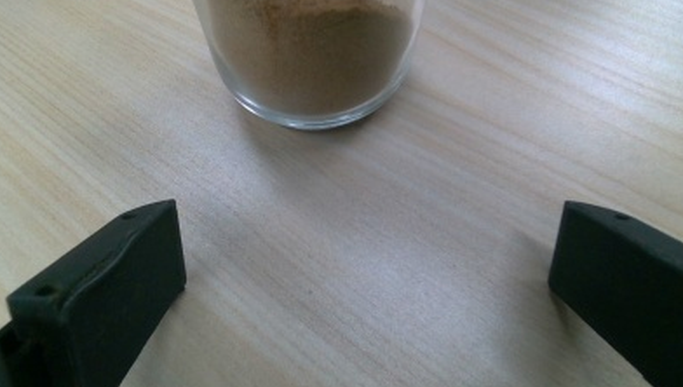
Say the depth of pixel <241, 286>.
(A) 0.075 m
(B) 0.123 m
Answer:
B
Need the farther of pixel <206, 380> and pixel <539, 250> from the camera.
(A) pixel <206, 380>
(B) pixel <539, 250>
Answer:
B
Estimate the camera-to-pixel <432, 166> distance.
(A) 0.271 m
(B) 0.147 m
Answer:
B
